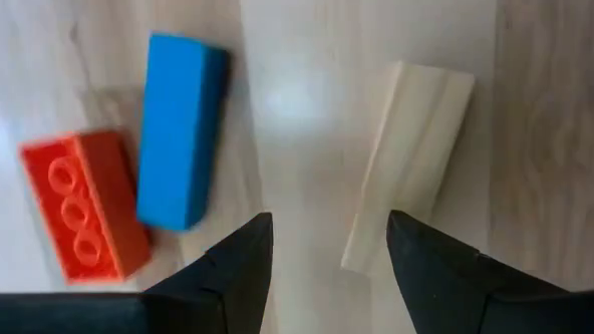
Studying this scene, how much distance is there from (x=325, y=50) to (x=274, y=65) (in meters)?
0.02

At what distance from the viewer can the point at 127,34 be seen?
14.0cm

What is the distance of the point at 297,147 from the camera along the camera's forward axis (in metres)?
0.13

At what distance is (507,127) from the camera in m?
0.11

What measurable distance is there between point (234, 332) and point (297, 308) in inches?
3.60

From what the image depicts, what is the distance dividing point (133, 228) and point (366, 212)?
0.343 feet

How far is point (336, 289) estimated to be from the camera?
0.14 meters

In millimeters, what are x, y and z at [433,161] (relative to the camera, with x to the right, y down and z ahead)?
(51, -2, 119)

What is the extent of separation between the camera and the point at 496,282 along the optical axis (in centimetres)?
6.0

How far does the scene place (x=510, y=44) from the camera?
0.357ft

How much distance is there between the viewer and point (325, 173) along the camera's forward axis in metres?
0.13

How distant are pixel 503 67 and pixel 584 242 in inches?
2.78

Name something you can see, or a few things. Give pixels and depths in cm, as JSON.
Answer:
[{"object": "tan wooden block", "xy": [407, 164], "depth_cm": 12.3}]

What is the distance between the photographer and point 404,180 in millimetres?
125

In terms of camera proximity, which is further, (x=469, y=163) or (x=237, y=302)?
(x=469, y=163)

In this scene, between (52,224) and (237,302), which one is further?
(52,224)

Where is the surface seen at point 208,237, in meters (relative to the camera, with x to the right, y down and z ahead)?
(-0.042, 0.033, 0.153)

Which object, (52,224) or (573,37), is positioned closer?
(573,37)
